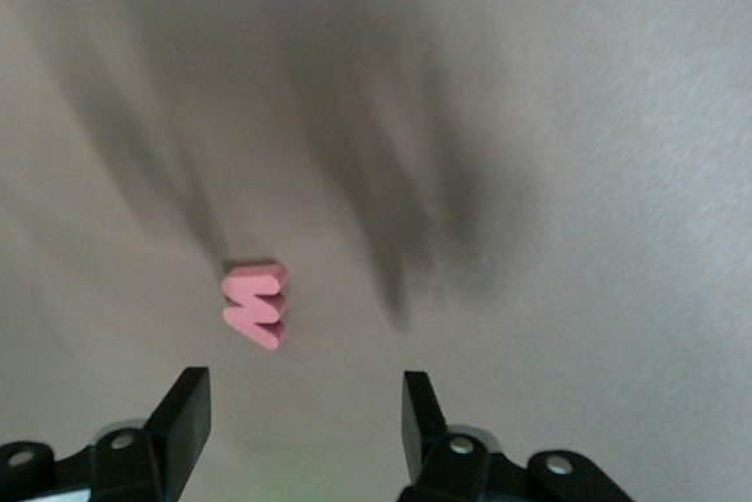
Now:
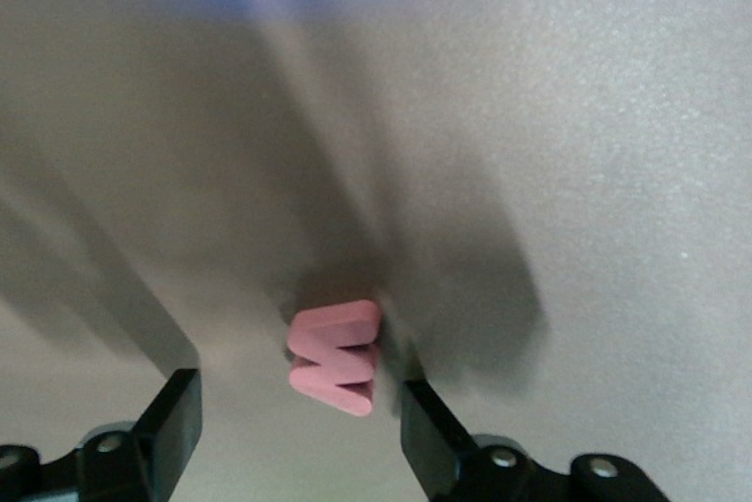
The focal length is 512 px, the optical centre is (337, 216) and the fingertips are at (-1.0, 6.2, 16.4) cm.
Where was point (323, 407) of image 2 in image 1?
[244, 338]
